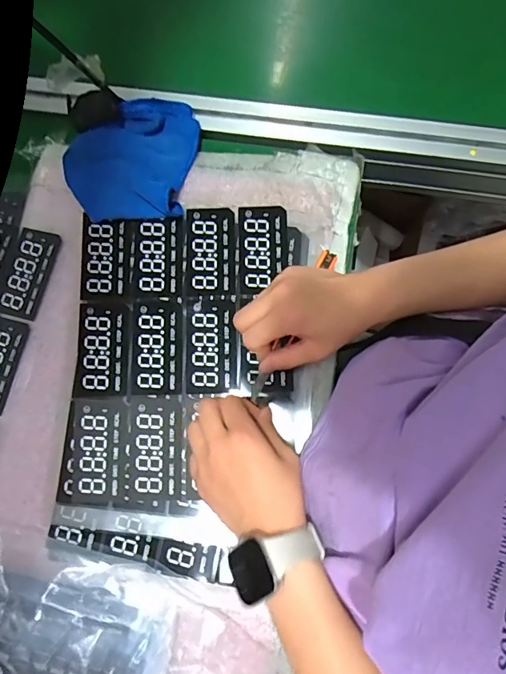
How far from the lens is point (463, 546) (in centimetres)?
19.5

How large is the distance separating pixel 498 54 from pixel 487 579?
1.215 m

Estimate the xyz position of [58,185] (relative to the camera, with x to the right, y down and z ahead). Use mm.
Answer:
(-201, -157, 462)

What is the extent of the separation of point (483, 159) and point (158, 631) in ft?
1.796

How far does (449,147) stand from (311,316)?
0.877ft

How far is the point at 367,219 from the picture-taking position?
1123mm

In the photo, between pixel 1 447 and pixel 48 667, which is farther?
pixel 1 447

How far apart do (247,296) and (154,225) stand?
0.392ft

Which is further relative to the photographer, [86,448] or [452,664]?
[86,448]

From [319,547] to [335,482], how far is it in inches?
2.00

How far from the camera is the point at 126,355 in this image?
42.9cm

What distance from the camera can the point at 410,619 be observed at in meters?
0.204

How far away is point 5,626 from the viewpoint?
368mm

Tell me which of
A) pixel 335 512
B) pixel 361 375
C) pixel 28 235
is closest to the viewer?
pixel 335 512

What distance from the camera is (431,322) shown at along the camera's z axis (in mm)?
351

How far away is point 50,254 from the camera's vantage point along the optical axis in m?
0.446

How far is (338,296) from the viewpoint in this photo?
14.34 inches

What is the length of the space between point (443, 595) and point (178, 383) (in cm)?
28.4

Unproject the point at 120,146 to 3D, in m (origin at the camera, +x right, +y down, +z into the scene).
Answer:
(-0.129, -0.185, 0.435)

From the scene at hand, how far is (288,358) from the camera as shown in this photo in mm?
390

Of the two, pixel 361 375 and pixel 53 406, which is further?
pixel 53 406

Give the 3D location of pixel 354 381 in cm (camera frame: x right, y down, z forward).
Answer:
(8.0, 3.5, 35.3)

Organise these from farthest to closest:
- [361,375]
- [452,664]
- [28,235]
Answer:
[28,235] → [361,375] → [452,664]
